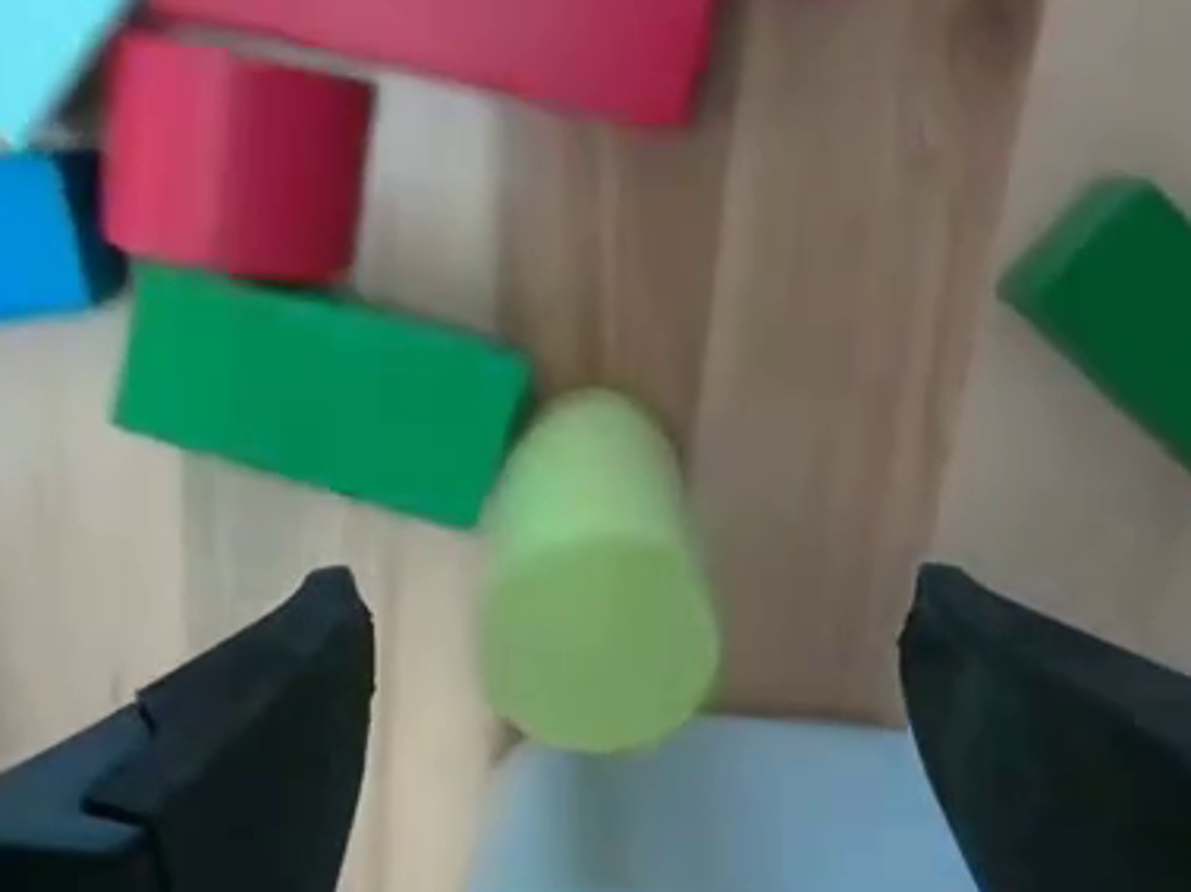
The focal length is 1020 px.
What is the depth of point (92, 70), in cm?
15.1
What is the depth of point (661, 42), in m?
0.138
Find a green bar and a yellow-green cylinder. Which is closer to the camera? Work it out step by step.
Green bar: pixel (1129, 290), depth: about 14.9 cm
Yellow-green cylinder: pixel (598, 595), depth: about 11.7 cm
Depths: 11.7 < 14.9
Closer: yellow-green cylinder
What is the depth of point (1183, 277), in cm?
14.8
